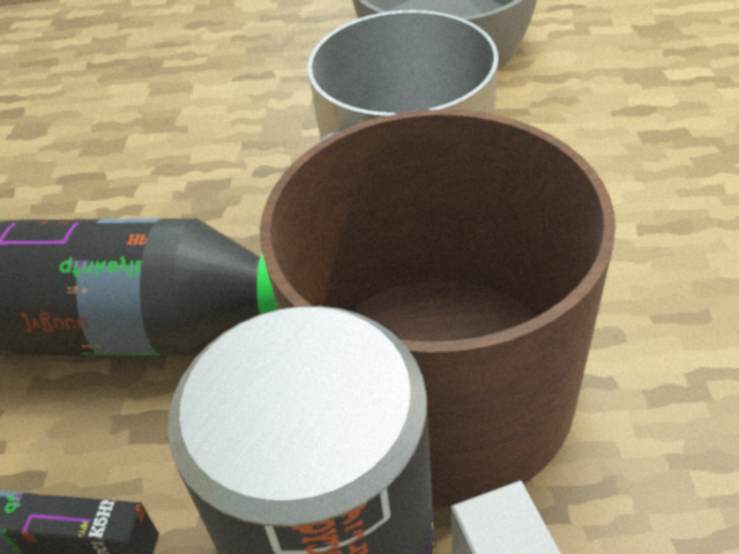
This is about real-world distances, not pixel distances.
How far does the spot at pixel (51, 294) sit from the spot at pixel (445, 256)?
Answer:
0.17 m
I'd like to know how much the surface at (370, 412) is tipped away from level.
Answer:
0 deg
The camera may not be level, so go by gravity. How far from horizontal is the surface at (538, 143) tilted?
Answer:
87 deg
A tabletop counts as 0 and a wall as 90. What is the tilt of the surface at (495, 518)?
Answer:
0 deg
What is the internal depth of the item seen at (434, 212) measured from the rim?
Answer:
0.09 m
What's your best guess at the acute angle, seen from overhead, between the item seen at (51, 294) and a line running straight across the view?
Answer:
4 deg
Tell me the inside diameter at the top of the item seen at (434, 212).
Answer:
0.11 m
